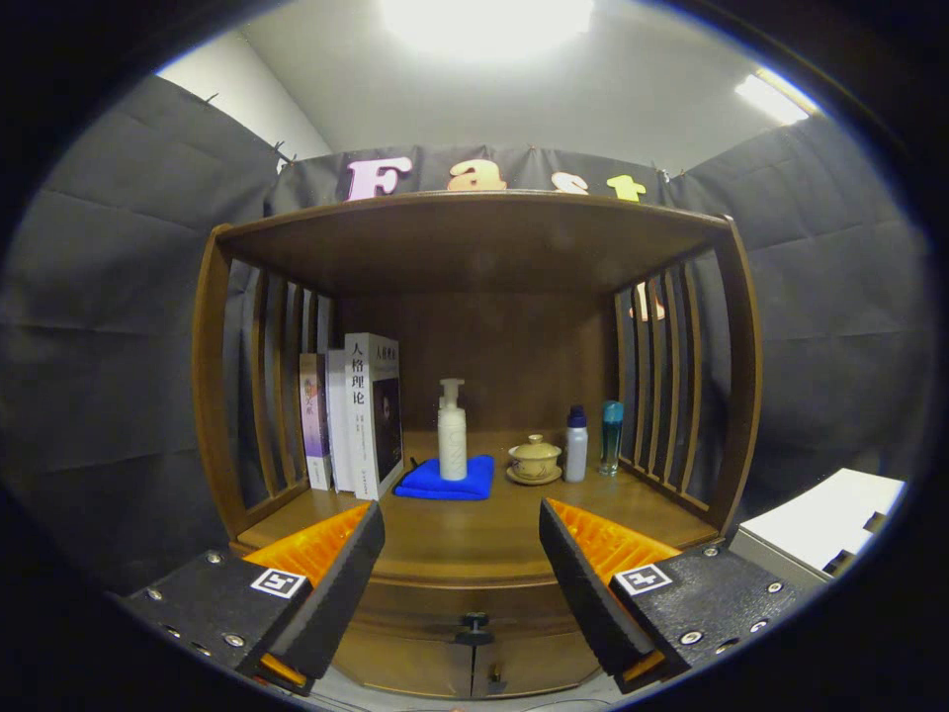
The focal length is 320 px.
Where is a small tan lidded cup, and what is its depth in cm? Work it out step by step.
Pixel: (535, 461)
Endpoints: (509, 460), (558, 460)
Size in pixels = 558 − 509 = 49 px
True size ≈ 7.5 cm
Distance = focal length × true size / size in pixels = 320 × 7.5 / 49 = 49.0 cm
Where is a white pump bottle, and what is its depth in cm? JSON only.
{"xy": [452, 440], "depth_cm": 47.5}
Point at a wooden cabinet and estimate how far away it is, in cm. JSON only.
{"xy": [469, 247], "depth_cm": 34.5}
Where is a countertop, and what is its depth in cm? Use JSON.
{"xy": [459, 539], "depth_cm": 31.6}
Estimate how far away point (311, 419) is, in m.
0.43
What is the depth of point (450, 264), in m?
0.41
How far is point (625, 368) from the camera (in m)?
0.54
